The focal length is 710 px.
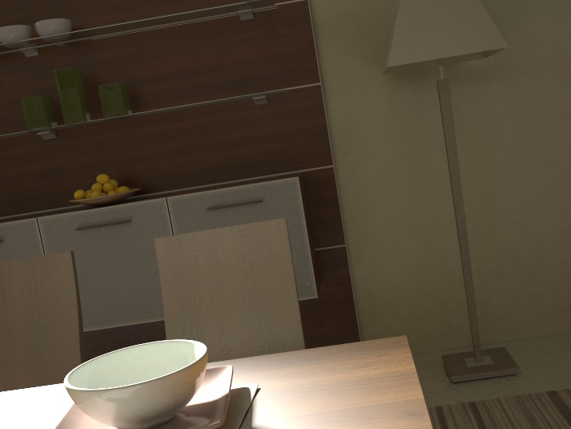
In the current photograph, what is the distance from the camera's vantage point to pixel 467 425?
8.99 feet

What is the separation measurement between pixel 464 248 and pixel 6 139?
2.33m

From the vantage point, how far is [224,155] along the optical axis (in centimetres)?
358

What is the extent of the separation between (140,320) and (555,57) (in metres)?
2.36

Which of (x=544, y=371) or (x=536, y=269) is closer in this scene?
(x=544, y=371)

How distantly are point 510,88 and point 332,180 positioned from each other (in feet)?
3.21

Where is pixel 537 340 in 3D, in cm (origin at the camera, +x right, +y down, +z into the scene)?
(129, 64, 357)

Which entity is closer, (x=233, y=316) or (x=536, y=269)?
(x=233, y=316)

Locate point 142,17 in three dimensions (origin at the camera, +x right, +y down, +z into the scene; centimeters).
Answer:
(-70, -96, 353)

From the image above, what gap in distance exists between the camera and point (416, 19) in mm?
2981

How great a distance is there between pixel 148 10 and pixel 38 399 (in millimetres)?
2500

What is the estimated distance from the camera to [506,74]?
11.3 feet

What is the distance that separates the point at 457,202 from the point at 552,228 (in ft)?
2.12

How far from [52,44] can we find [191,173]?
2.97ft

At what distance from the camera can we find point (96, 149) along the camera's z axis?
363 centimetres

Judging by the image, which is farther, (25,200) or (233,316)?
(25,200)

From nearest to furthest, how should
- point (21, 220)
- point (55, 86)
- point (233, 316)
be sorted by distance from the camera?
point (233, 316), point (21, 220), point (55, 86)

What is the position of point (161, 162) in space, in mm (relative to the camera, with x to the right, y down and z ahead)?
(-622, -261, 3614)

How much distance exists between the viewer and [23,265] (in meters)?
1.93

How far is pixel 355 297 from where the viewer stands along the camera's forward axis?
12.0 ft

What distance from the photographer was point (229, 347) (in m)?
1.83

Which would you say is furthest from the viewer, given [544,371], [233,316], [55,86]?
[55,86]

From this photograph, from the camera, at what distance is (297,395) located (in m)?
1.21
